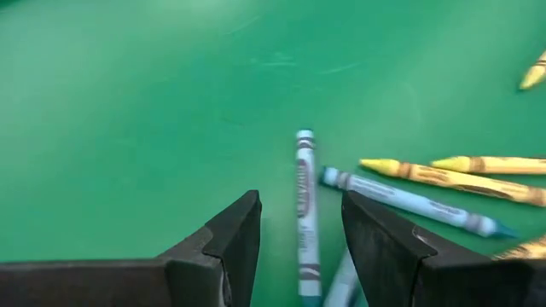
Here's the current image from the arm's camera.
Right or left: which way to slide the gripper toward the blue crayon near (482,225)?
right

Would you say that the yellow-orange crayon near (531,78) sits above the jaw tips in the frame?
yes

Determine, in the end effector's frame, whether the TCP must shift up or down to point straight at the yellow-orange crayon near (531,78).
up

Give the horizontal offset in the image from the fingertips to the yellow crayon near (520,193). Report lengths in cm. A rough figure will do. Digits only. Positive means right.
11

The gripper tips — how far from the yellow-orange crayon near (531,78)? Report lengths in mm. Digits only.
176

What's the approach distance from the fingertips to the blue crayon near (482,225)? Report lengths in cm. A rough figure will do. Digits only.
1

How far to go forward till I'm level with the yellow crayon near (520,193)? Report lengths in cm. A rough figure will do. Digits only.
2

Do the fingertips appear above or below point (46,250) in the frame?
above

